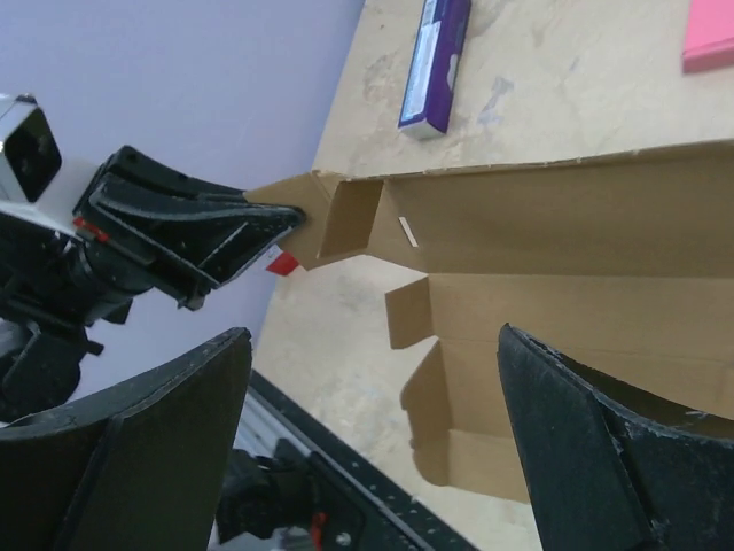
Which one is less deep in the scene, the small purple packet seen at 437,55 or the surface at 213,400?
the surface at 213,400
Tell me how far into the scene the surface at 587,256 sits, measured from the camera.
24.0cm
I'd like to know how much farther the surface at 428,240 is than the surface at 603,378 from where the camera is.
17.6cm
In this image, which is closer: the surface at 531,142 or the surface at 179,418?
the surface at 179,418
Is distance camera to the surface at 585,475 smaller than 5.5cm?
no
distance the surface at 585,475 and the small purple packet seen at 437,55
54.7cm
